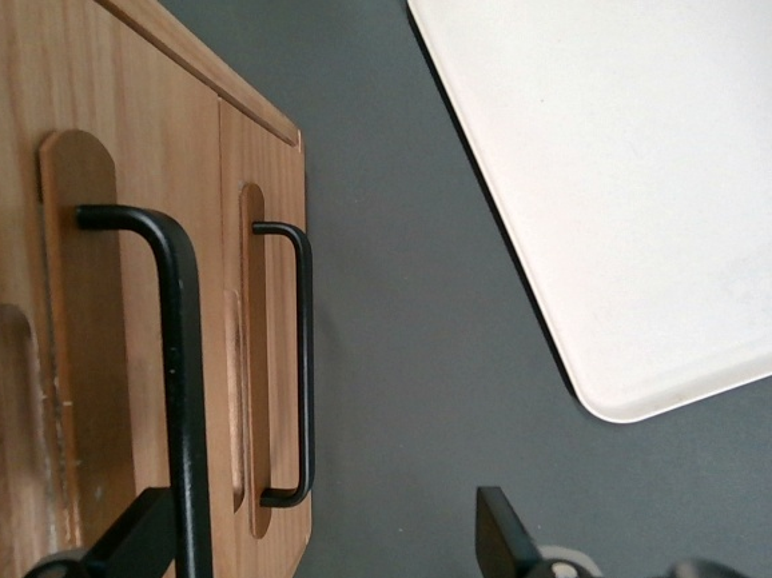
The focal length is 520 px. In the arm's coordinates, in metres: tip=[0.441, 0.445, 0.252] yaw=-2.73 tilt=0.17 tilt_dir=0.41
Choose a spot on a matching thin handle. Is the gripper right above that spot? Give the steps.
Matching thin handle: at (302, 361)
Spot straight below the gripper: (396, 343)
Offset right in the picture ≈ -0.043 m
Offset up in the picture ≈ 0.012 m (measured in the arm's xy plane; from this camera angle, the point appears below the landing spot)
Picture right, in the arm's axes = (cos(yaw), sin(yaw)) = (cos(-2.73), sin(-2.73)) = (-0.916, -0.400)
Picture up, in the arm's axes = (-sin(yaw), cos(yaw)) = (0.400, -0.916)
Move = offset right × picture right + offset up × picture up = -0.043 × (-0.916, -0.400) + 0.012 × (0.400, -0.916) = (0.044, 0.006) m
Goal = tip + move = (0.441, 0.445) + (0.044, 0.006) = (0.485, 0.451) m
Length of the move = √(0.044² + 0.006²) = 0.044 m
Lined up (within 0.02 m)? 0.044 ≥ 0.02, so no
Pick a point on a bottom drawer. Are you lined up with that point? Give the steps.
Bottom drawer: at (269, 361)
Spot straight below the gripper: (396, 343)
Offset right in the picture ≈ -0.067 m
Offset up in the picture ≈ 0.009 m (measured in the arm's xy plane; from this camera angle, the point appears below the landing spot)
Picture right, in the arm's axes = (cos(yaw), sin(yaw)) = (cos(-2.73), sin(-2.73)) = (-0.916, -0.400)
Picture up, in the arm's axes = (-sin(yaw), cos(yaw)) = (0.400, -0.916)
Move = offset right × picture right + offset up × picture up = -0.067 × (-0.916, -0.400) + 0.009 × (0.400, -0.916) = (0.065, 0.019) m
Goal = tip + move = (0.441, 0.445) + (0.065, 0.019) = (0.506, 0.464) m
Length of the move = √(0.065² + 0.019²) = 0.068 m
Lined up (within 0.02 m)? 0.068 ≥ 0.02, so no
